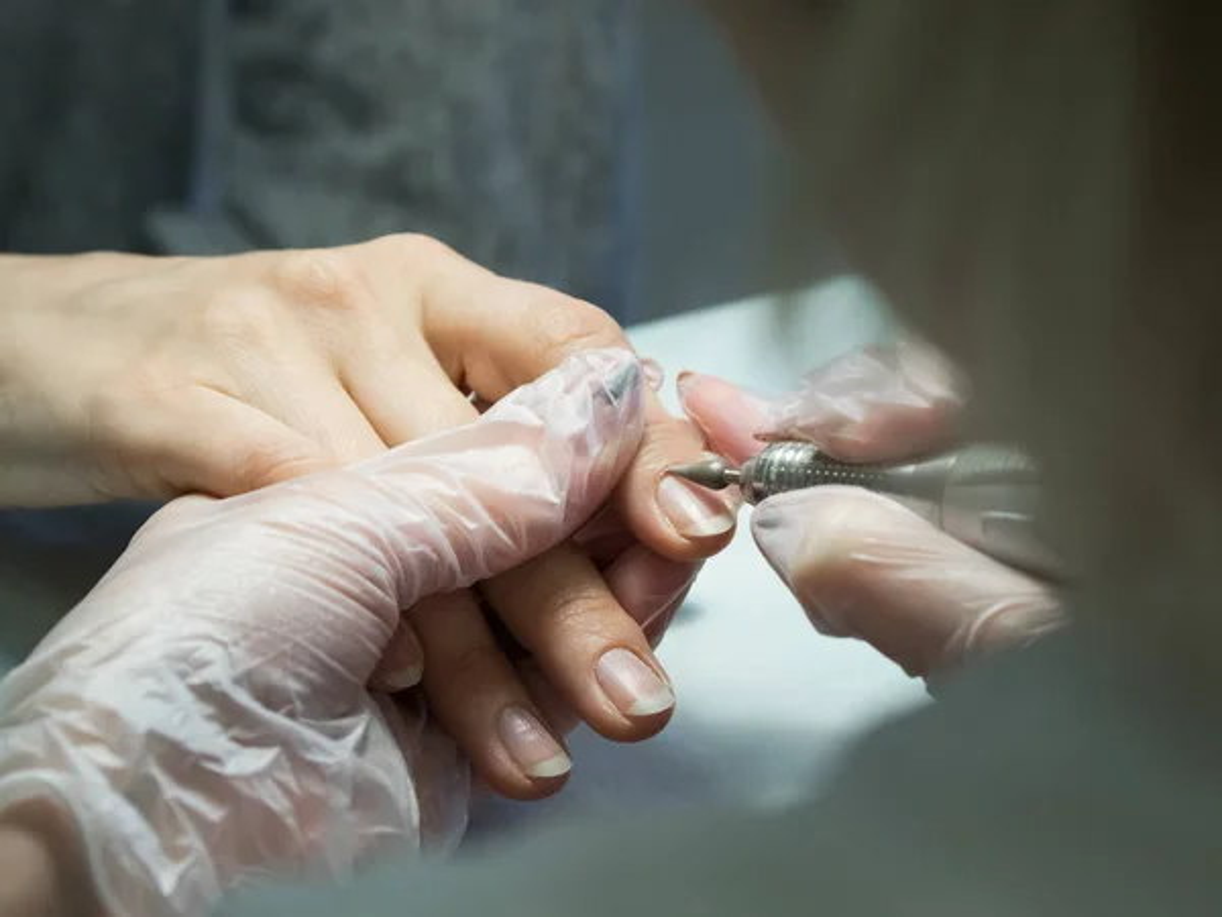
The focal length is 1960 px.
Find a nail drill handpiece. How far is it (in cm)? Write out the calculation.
Pixel: (923, 483)
Endpoints: (675, 467), (1037, 512)
Apparent size = √((1037 - 675)² + (512 - 467)²) = 365 px
Actual size ≈ 7.5 cm
Depth = focal length · actual size / apparent size = 1960 · 7.5 / 365 = 40.3 cm
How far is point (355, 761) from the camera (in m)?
0.387
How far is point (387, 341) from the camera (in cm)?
49.0
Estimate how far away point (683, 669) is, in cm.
46.9
